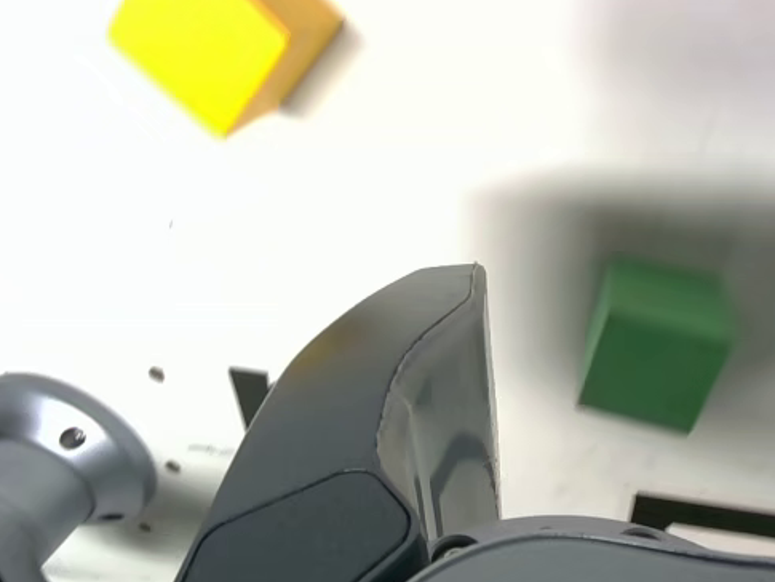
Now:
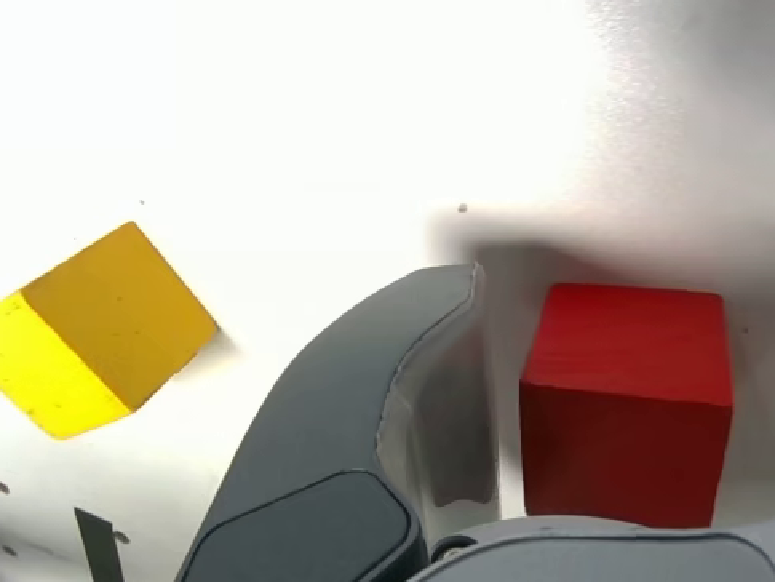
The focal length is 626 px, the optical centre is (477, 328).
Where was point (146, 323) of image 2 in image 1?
out of view
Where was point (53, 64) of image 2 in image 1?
out of view
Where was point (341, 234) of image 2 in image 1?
out of view
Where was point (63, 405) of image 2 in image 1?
[221, 72]
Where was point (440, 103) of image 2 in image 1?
out of view
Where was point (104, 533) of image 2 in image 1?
[261, 392]
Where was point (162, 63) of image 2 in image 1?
out of view
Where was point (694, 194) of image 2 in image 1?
out of view
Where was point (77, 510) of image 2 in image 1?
[231, 371]
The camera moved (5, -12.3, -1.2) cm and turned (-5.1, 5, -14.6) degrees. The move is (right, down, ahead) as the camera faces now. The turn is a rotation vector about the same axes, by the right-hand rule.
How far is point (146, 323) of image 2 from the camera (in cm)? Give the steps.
Match in image 1: out of view, so can't triangulate
Depth by eye ~ 17.3 cm
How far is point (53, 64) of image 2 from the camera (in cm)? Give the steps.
Match in image 1: out of view, so can't triangulate
Depth by eye ~ 15.6 cm
